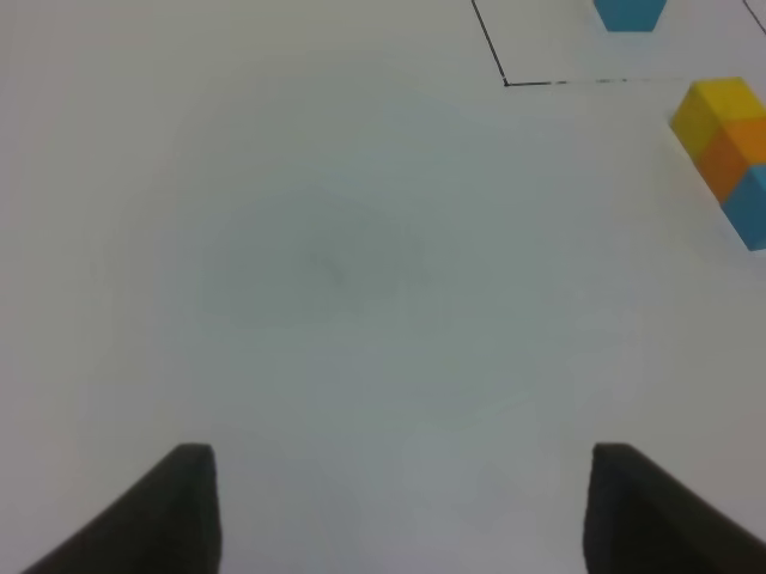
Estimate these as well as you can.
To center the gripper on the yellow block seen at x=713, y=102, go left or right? For the yellow block seen at x=713, y=102, it's right.
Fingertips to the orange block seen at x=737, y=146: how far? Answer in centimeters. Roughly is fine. That's about 41 centimeters.
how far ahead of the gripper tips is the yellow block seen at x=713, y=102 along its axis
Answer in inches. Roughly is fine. Still 15 inches.
